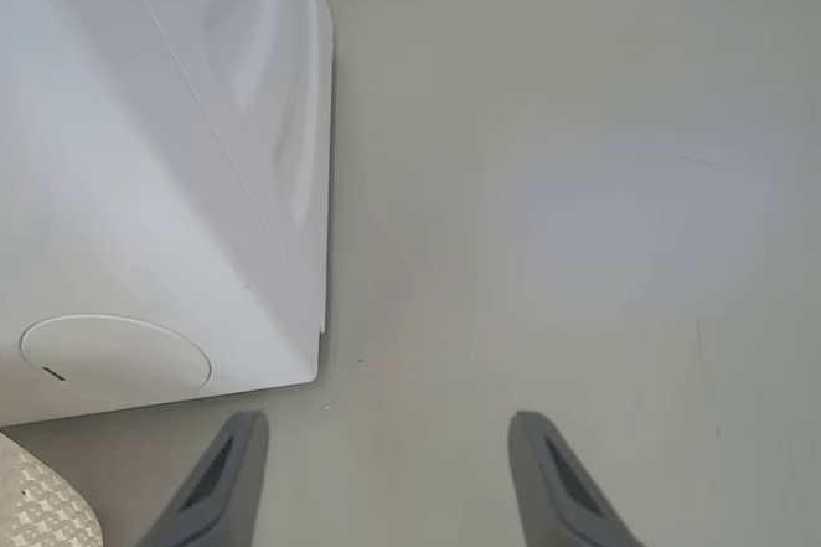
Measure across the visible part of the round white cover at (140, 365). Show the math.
Real size ~ 10.6 cm
Edges: (27, 329), (203, 386)
Size in the image = sqrt((203 - 27)**2 + (386 - 329)**2) = 185 px
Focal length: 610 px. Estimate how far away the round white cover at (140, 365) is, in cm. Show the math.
Depth = focal length * real size / size in the image = 610 * 10.6 / 185 = 35.0 cm
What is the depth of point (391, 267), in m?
0.46
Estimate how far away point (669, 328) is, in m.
0.37
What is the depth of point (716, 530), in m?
0.31
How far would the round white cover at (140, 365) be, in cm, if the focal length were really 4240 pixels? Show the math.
Depth = focal length * real size / size in the image = 4240 * 10.6 / 185 = 242.9 cm
